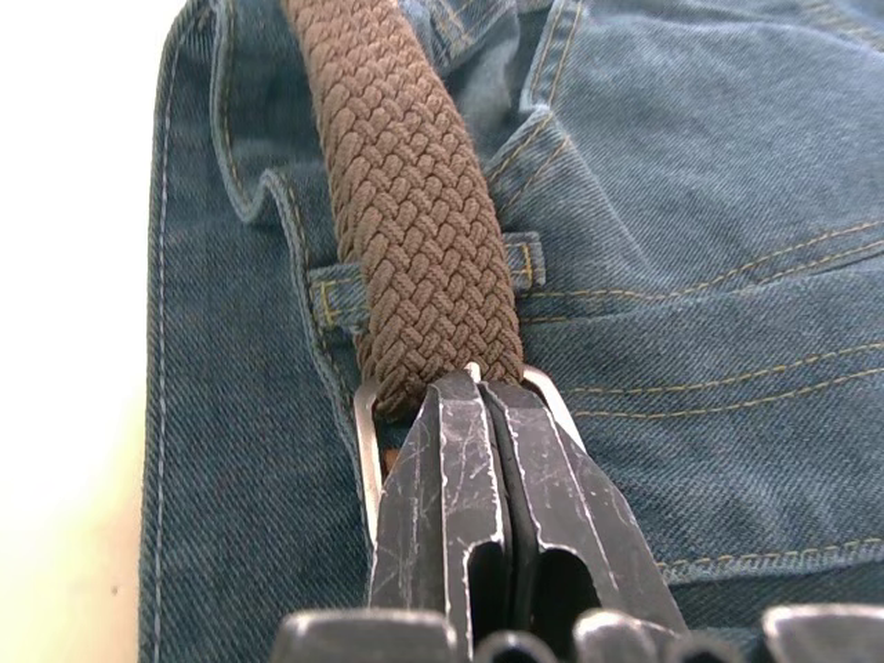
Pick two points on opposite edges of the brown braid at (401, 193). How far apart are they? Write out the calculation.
Real size ≈ 3.0 cm
Endpoints: (333, 209), (483, 176)
Apparent size = √((483 - 333)² + (209 - 176)²) = 154 px
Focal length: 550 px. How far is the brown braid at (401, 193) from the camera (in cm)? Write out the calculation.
Distance from the camera = focal length × real size / apparent size = 550 × 3.0 / 154 = 10.7 cm
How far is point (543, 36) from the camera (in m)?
0.170
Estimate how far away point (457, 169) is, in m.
0.105
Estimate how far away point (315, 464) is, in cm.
10.4
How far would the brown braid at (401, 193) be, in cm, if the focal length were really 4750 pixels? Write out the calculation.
Distance from the camera = focal length × real size / apparent size = 4750 × 3.0 / 154 = 92.5 cm
